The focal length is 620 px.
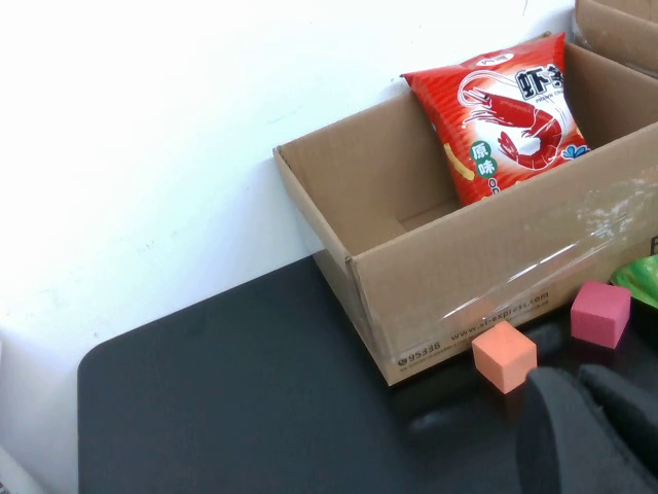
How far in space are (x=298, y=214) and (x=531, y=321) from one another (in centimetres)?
25.0

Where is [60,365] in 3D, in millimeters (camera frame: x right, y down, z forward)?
(-292, 121, 690)

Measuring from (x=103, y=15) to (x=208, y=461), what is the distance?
0.385 metres

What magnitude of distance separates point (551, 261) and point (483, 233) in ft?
0.281

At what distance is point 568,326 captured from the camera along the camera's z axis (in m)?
0.548

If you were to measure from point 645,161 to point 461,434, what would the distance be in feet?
0.846

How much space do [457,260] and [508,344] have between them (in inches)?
3.46

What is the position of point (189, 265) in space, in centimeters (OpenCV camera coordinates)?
(-14.8, 1.0, 67.9)

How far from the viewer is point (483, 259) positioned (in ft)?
1.599

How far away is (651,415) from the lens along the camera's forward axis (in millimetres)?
92

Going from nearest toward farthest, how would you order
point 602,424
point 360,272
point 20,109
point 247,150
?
point 602,424
point 360,272
point 20,109
point 247,150

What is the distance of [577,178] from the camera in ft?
1.558

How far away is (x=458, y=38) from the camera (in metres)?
0.645

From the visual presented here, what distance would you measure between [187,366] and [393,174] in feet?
0.976

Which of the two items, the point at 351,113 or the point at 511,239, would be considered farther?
the point at 351,113

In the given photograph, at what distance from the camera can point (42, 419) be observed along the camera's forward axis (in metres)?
0.720

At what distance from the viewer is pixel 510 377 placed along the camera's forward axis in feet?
1.650

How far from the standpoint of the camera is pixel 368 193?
2.238ft

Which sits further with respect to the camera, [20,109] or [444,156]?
[444,156]

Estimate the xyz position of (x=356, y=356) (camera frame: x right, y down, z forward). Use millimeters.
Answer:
(29, 94, 581)

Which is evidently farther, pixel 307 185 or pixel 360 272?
pixel 307 185

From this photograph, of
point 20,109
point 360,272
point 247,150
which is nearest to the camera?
point 360,272

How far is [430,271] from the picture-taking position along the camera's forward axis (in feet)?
1.554
